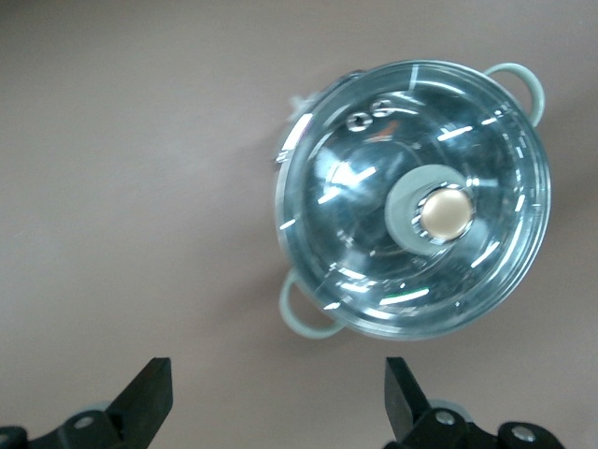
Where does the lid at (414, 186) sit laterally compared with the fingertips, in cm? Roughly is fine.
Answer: Approximately 9 centimeters to the right.
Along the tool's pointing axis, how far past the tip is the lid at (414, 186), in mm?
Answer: That'd be 111 millimeters.
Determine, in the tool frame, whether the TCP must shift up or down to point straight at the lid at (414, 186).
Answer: The gripper should go up.
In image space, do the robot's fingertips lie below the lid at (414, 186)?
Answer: Yes.
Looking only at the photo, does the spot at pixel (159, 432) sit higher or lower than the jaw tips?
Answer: The spot at pixel (159, 432) is lower in the photo.
